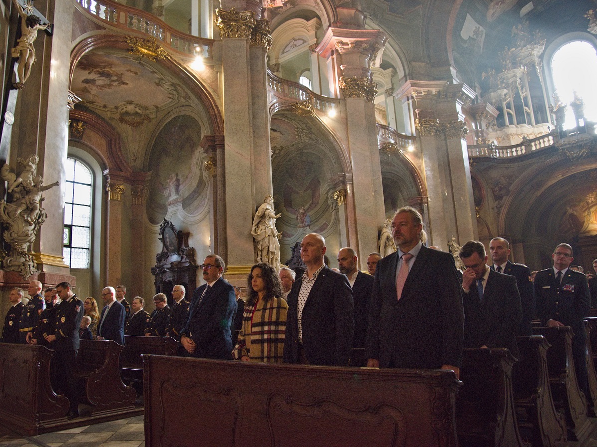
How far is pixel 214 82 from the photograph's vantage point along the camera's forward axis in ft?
39.6

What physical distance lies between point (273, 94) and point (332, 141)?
2408 mm

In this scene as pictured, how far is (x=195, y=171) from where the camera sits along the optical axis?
13.8 meters

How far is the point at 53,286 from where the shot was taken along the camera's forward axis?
23.8 feet

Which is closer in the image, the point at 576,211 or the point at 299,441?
the point at 299,441

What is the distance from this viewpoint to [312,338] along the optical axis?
3258 mm

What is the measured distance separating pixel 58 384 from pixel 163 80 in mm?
8457

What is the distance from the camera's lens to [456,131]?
18.3 m

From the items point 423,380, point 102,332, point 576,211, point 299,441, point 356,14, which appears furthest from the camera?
point 576,211

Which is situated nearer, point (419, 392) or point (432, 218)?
point (419, 392)

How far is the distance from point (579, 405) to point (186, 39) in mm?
11079

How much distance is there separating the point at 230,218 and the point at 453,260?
8741 mm

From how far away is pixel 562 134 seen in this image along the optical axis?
63.7 ft

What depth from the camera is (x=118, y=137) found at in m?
14.4

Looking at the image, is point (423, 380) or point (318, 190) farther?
point (318, 190)

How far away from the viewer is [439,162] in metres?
18.1

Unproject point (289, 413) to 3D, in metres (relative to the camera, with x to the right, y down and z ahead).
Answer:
(-0.05, 0.94, 2.42)

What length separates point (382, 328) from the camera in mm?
2833

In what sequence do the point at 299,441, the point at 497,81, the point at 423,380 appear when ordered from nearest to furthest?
the point at 423,380, the point at 299,441, the point at 497,81

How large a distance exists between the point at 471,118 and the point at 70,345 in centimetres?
2073

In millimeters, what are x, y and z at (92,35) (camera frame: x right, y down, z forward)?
(-4360, -3985, 10274)

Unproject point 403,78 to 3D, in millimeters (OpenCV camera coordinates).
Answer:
(4044, -5620, 19007)

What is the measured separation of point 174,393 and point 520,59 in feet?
82.9
